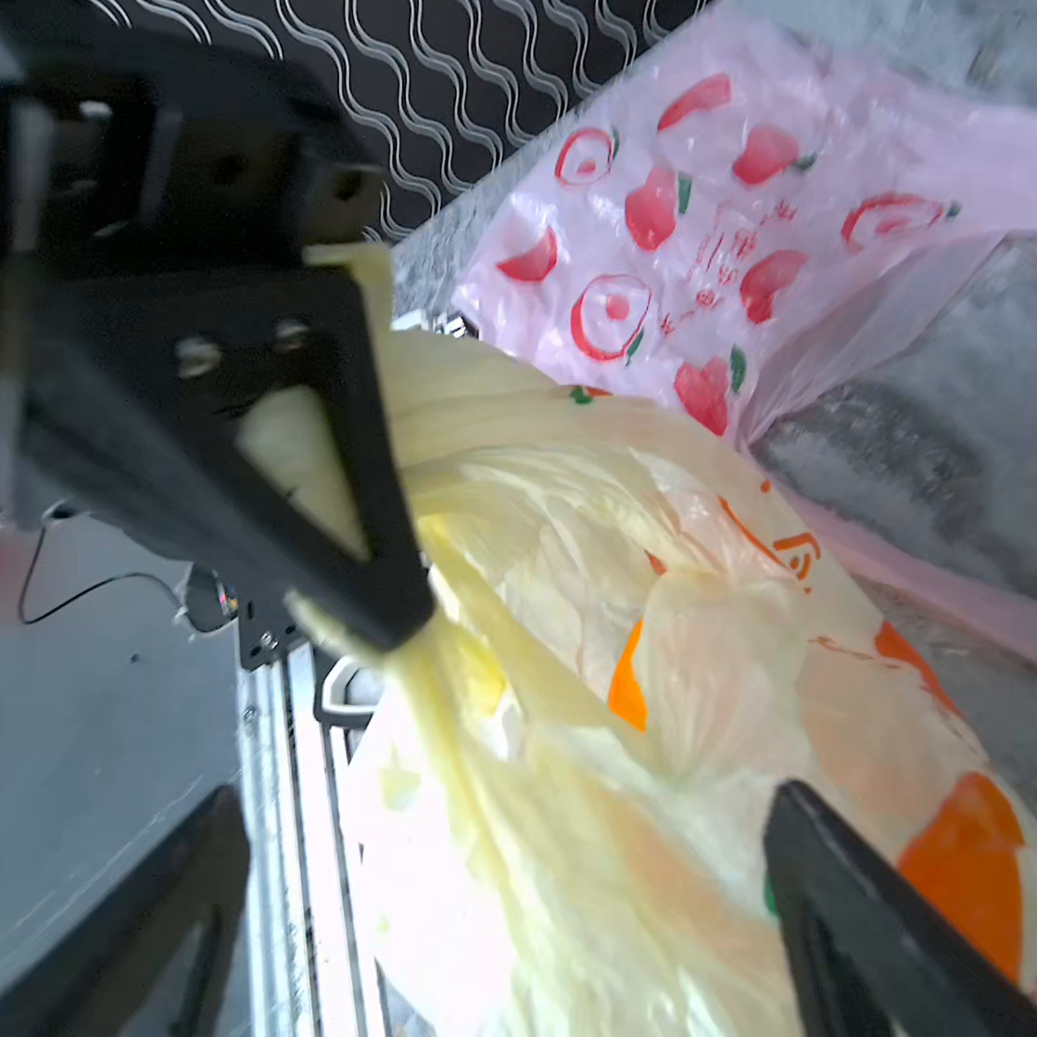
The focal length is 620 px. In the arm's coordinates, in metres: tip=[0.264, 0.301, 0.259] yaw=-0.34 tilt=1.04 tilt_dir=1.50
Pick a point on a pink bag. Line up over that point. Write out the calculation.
Pink bag: pixel (727, 242)
Spot straight below the gripper: (739, 845)
Gap right in the picture ≈ 0.051 m
Gap up in the picture ≈ 0.333 m
Picture right, in the arm's axes = (cos(yaw), sin(yaw)) = (cos(-0.34), sin(-0.34)) = (0.943, -0.333)
Picture up, in the arm's axes = (-sin(yaw), cos(yaw)) = (0.333, 0.943)
Move = gap right × picture right + gap up × picture up = 0.051 × (0.943, -0.333) + 0.333 × (0.333, 0.943) = (0.159, 0.297) m
Goal = tip + move = (0.264, 0.301) + (0.159, 0.297) = (0.423, 0.598) m
Distance to move = √(0.159² + 0.297²) = 0.337 m
Lined up before moving (within 0.02 m)? 0.337 ≥ 0.02, so no
